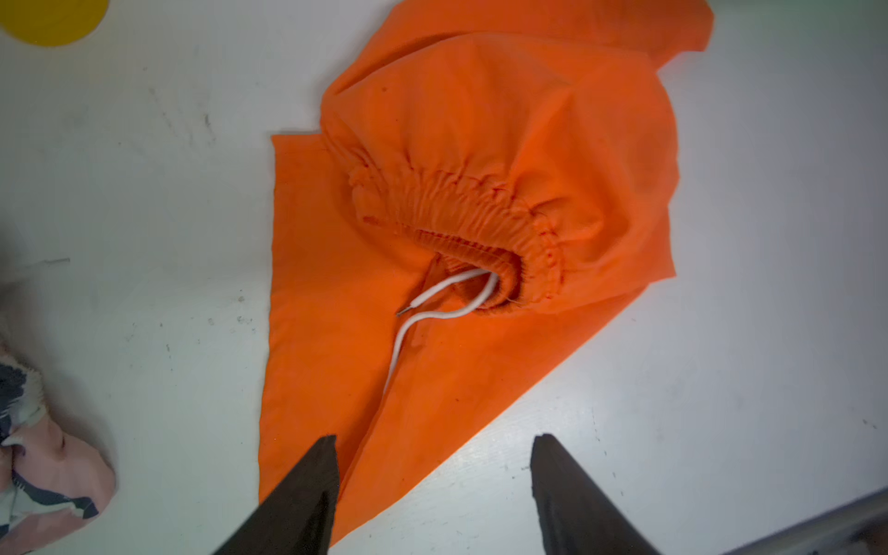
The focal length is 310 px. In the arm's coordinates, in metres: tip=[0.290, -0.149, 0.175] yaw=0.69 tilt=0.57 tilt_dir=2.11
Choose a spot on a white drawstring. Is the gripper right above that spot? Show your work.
White drawstring: at (476, 272)
Where the gripper would land: (422, 361)
Offset right in the image ≈ 0.041 m
Offset up in the image ≈ 0.065 m
Image right, in the arm's axes = (cos(yaw), sin(yaw)) = (cos(0.69), sin(0.69)) = (0.771, 0.637)
Image up, in the arm's axes = (-sin(yaw), cos(yaw)) = (-0.637, 0.771)
Move = offset right × image right + offset up × image up = 0.041 × (0.771, 0.637) + 0.065 × (-0.637, 0.771) = (-0.010, 0.076) m
New position = tip + move = (0.290, -0.149) + (-0.010, 0.076) = (0.280, -0.073) m
Distance to move = √((-0.010)² + 0.076²) = 0.077 m
Lined up (within 0.02 m)? 0.077 ≥ 0.02, so no
